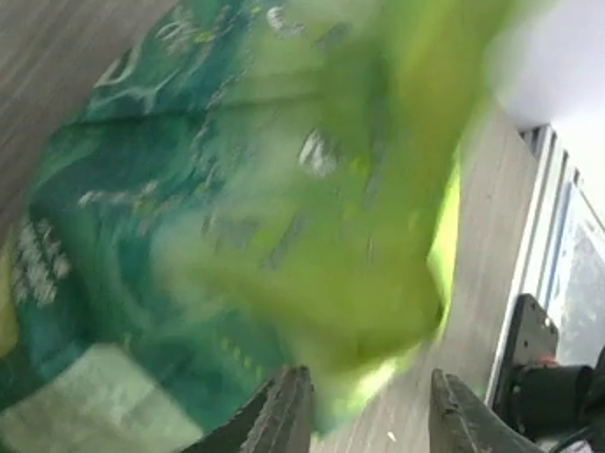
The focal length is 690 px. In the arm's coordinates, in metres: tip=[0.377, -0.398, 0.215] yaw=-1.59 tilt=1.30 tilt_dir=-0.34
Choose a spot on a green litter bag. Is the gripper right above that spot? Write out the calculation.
Green litter bag: pixel (242, 215)
Where the gripper would land: (136, 412)
Offset right in the picture ≈ 0.002 m
Offset up in the picture ≈ 0.053 m
Picture right, in the arm's axes = (cos(yaw), sin(yaw)) = (cos(-1.59), sin(-1.59)) = (-0.019, -1.000)
Picture up, in the arm's axes = (-sin(yaw), cos(yaw)) = (1.000, -0.019)
Move = offset right · picture right + offset up · picture up = 0.002 · (-0.019, -1.000) + 0.053 · (1.000, -0.019) = (0.053, -0.003) m
New position = tip + move = (0.377, -0.398) + (0.053, -0.003) = (0.430, -0.401) m
Length of the move = √(0.053² + (-0.003)²) = 0.053 m
Lined up (within 0.02 m)? 0.053 ≥ 0.02, so no
